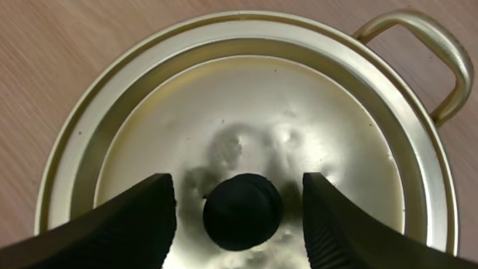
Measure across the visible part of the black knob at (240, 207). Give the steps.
Physical size ≈ 2.5 cm
Edge pixels: (227, 180), (258, 244)
Size in pixels = sqrt((258 - 227)^2 + (244 - 180)^2) = 71 px
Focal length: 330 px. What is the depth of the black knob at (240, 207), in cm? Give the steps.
Distance from the camera = focal length * physical size / size in pixels = 330 * 2.5 / 71 = 11.6 cm
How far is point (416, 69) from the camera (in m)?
0.221
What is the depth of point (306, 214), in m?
0.120
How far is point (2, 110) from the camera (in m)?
0.216
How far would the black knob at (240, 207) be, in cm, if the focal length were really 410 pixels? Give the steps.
Distance from the camera = focal length * physical size / size in pixels = 410 * 2.5 / 71 = 14.4 cm
